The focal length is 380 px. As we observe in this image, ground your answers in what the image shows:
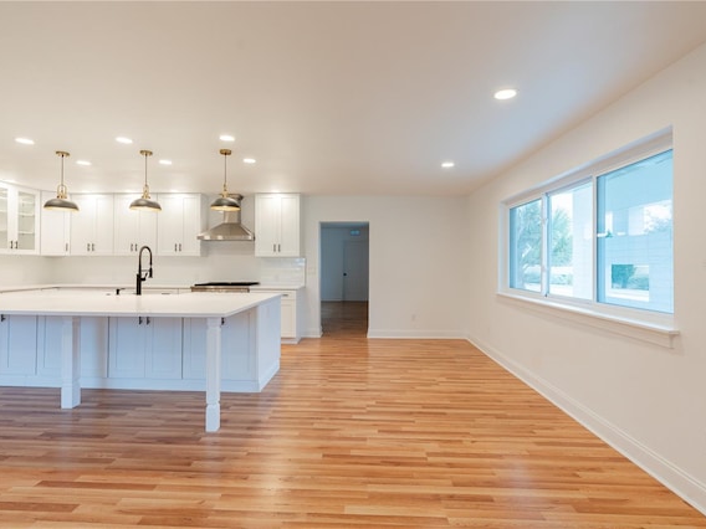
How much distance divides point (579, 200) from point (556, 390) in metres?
1.70

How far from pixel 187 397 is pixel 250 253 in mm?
3296

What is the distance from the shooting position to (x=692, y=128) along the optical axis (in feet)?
6.64

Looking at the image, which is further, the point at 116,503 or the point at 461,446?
the point at 461,446

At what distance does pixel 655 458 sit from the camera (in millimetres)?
2221

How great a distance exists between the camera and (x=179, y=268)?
6418mm

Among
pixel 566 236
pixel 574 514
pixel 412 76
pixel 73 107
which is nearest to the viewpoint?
pixel 574 514

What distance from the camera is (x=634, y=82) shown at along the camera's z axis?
2343 mm

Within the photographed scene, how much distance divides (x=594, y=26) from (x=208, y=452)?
3187 mm

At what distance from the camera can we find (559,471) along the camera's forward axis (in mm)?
2268

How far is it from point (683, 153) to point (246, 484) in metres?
3.00

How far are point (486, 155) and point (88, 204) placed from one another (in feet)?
19.9

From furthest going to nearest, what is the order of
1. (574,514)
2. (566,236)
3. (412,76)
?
1. (566,236)
2. (412,76)
3. (574,514)

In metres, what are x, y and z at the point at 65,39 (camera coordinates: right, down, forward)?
(-1.47, -1.15, 1.93)

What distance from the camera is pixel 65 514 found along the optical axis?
1.83 m

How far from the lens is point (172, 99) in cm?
263

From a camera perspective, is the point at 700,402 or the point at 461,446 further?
the point at 461,446

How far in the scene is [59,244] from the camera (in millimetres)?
6028

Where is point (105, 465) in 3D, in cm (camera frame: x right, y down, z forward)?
(-149, 121, 228)

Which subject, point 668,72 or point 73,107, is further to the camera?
point 73,107

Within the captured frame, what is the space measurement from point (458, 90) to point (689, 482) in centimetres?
256

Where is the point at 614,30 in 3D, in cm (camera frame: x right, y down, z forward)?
(125, -112, 183)

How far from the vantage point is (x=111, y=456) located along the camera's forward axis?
2389 millimetres
